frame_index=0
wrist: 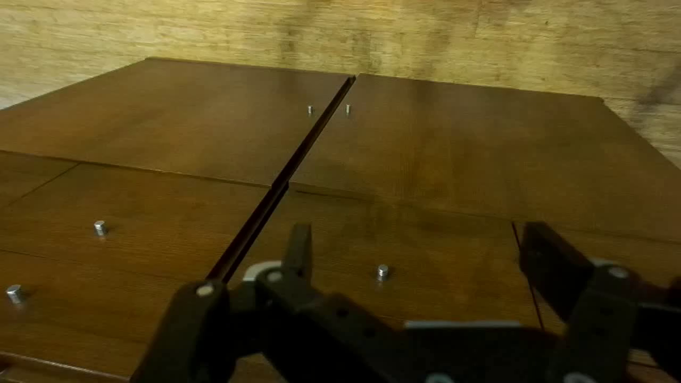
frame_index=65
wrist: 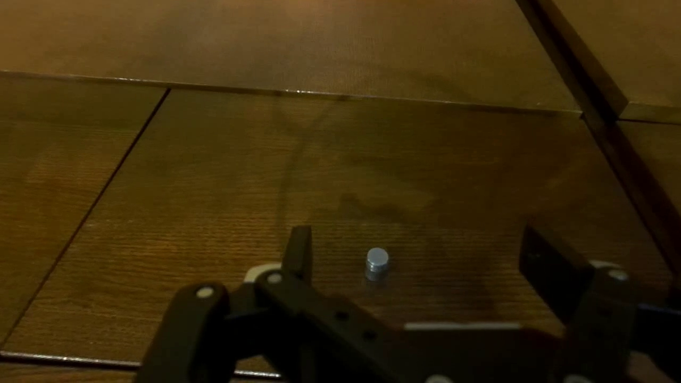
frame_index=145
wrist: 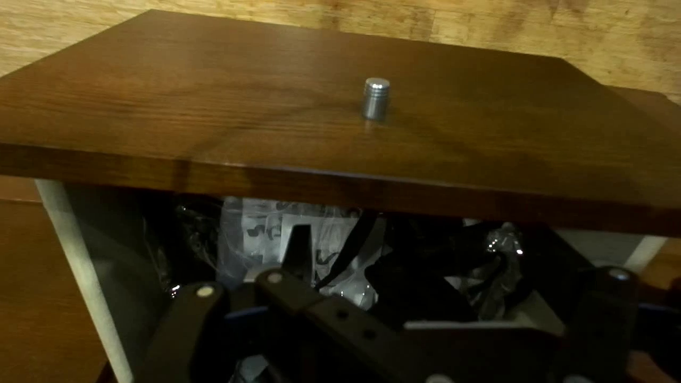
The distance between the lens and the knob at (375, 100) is 180 millimeters.
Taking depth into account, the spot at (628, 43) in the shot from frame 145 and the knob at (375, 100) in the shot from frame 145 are 1214 millimeters apart.
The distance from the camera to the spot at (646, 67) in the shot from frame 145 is 1093 millimeters.
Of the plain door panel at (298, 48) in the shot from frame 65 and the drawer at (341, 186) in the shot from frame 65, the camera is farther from the plain door panel.
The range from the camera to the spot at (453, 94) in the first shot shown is 1106 millimeters.
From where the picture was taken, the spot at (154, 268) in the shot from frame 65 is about 212 millimeters away.
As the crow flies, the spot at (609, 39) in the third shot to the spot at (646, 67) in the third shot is 153 millimeters.
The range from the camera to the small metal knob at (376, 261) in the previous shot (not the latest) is 205 millimeters.
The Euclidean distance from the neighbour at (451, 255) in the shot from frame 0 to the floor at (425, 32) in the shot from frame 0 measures 866 millimeters.
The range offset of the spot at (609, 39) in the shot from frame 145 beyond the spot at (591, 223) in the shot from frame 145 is 899 millimeters.
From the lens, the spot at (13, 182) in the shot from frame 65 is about 250 millimeters away.
